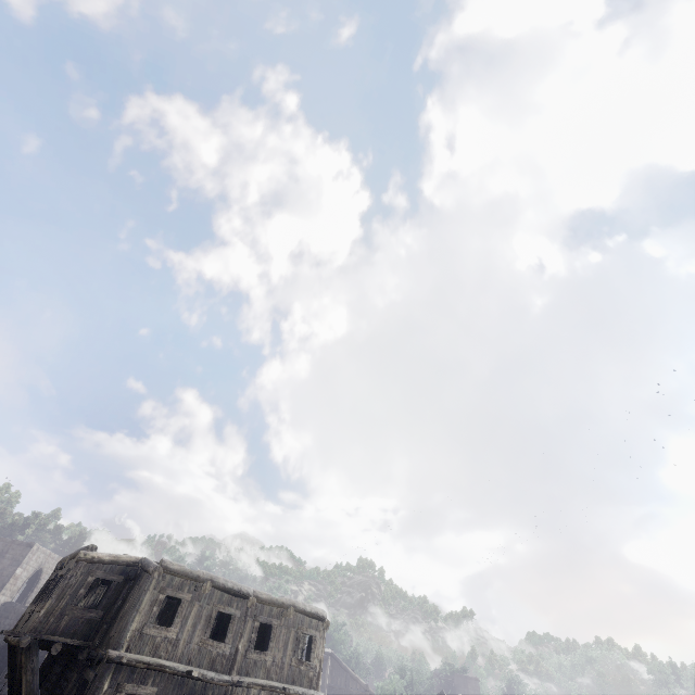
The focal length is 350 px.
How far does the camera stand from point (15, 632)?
11.9 metres

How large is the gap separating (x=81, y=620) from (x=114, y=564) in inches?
75.9

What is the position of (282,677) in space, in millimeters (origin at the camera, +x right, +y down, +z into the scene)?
(-2783, 14197, 14969)

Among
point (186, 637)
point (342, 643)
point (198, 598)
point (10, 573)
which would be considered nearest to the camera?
point (186, 637)

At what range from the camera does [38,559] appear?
3459cm

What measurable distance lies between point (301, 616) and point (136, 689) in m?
7.12

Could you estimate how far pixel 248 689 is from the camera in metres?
13.9

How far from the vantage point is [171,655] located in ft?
42.1

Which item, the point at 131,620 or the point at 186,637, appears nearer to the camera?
the point at 131,620

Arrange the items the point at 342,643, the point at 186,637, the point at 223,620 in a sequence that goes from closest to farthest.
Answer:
1. the point at 186,637
2. the point at 223,620
3. the point at 342,643

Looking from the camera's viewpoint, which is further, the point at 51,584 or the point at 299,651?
the point at 299,651

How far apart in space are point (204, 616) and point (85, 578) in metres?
4.98

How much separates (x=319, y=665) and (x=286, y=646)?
2095mm

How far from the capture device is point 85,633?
43.2 feet

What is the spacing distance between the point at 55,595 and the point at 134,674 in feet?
14.1

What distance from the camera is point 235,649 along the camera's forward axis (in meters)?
14.3

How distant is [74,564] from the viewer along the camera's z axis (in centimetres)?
1395

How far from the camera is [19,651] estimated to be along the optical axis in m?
14.2

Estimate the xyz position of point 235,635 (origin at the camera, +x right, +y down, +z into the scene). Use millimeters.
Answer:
(-4695, 12043, 14516)

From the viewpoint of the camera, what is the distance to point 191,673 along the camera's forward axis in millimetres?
12516

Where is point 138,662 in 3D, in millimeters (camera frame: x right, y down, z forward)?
(-7233, 10915, 12023)

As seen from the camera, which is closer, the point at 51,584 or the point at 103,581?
the point at 51,584

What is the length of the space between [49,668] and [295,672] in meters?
10.7
